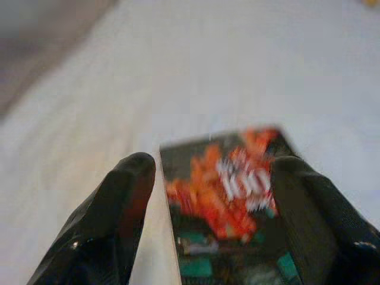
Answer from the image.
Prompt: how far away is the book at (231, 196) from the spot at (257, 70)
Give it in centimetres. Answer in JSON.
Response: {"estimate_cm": 26}

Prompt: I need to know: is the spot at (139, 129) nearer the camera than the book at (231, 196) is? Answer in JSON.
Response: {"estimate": false}

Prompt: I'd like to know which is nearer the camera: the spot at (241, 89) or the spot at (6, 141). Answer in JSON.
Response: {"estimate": "spot at (6, 141)"}

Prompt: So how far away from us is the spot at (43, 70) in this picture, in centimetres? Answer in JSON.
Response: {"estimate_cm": 37}

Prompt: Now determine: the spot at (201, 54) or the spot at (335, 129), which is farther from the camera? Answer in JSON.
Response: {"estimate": "spot at (201, 54)"}

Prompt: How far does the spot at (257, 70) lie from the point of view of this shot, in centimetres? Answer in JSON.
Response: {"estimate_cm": 40}

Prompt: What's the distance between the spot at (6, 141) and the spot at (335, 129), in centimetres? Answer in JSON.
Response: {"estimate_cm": 38}

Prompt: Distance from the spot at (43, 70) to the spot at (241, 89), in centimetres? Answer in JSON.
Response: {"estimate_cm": 30}

